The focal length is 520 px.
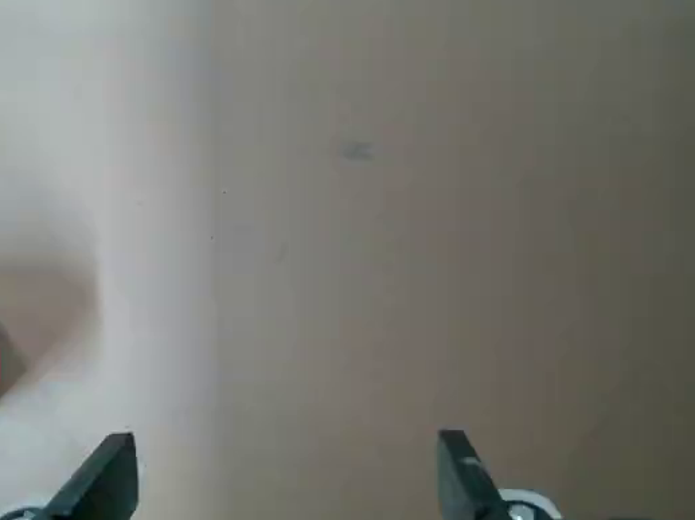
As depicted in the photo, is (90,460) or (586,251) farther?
(586,251)

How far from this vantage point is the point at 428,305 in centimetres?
63.8

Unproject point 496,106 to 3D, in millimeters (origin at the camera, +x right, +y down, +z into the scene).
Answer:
(176, -182, 622)

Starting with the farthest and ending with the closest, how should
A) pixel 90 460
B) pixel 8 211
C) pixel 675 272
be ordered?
pixel 675 272 > pixel 8 211 > pixel 90 460

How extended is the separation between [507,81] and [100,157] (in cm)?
49.1

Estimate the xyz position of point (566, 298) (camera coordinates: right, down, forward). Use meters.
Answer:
(0.266, 0.047, 0.646)

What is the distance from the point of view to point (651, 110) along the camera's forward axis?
0.632 m

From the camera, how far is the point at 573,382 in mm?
656

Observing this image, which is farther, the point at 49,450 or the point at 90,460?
the point at 49,450

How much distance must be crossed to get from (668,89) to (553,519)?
0.679m

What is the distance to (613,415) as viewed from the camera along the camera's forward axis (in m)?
0.663

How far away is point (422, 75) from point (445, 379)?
1.203 ft

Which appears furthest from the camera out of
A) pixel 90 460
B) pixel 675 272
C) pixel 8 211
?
pixel 675 272

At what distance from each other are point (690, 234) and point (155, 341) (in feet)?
2.175

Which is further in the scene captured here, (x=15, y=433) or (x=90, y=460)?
(x=15, y=433)

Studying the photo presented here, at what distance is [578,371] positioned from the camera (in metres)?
0.655

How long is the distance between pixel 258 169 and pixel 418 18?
0.258 metres

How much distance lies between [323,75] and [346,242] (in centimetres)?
19.8

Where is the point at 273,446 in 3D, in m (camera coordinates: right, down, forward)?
(-0.092, 0.232, 0.643)

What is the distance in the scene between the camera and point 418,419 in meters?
0.650

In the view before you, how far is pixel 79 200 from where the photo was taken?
60.5cm

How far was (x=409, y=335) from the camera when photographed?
0.640 metres

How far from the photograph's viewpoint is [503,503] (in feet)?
0.342
